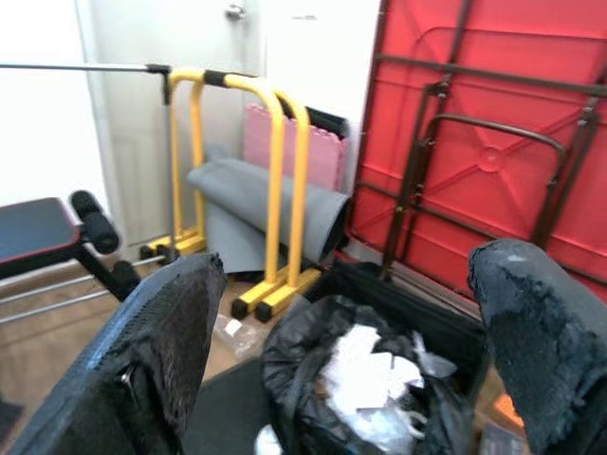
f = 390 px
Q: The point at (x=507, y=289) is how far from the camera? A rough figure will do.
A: roughly 8 cm
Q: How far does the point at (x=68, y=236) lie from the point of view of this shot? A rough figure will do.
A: roughly 83 cm
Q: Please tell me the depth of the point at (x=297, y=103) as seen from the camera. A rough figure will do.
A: roughly 113 cm
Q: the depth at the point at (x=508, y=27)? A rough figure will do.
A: roughly 93 cm
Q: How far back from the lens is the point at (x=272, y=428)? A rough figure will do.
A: roughly 90 cm
